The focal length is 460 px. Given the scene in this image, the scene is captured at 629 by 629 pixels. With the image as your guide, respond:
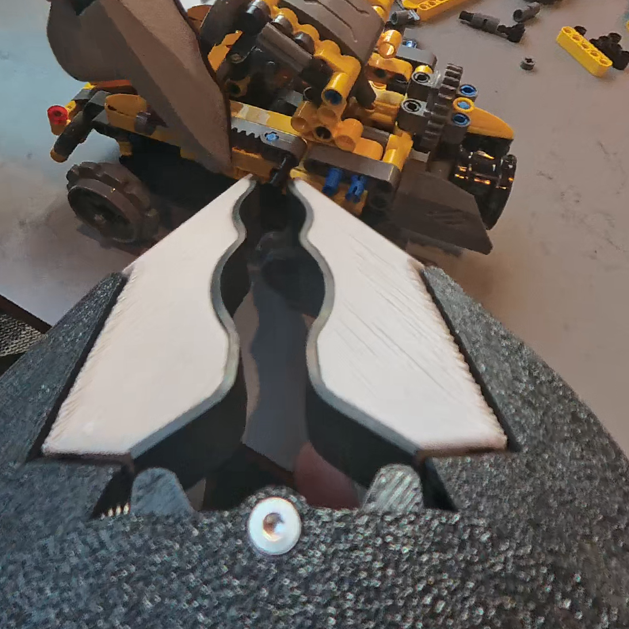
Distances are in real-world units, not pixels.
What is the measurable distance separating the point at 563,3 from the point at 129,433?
374 mm

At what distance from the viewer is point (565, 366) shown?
18.8 cm

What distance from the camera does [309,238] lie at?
105 mm

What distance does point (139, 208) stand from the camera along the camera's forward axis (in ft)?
0.557

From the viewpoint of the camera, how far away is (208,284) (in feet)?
0.300

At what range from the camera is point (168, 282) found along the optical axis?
0.091 m

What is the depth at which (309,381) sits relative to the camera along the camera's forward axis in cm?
8.1

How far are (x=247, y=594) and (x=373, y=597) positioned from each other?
0.013 meters

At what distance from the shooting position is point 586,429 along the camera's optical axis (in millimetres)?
74

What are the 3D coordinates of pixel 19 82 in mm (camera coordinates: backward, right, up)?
(-220, -161, 126)

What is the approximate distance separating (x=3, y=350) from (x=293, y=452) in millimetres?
874

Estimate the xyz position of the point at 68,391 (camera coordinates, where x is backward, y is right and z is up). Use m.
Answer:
(-0.071, -0.038, -0.011)

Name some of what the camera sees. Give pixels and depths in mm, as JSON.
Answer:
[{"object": "dark toothed wheel", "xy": [109, 203], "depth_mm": 165}]

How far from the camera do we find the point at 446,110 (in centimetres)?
14.6
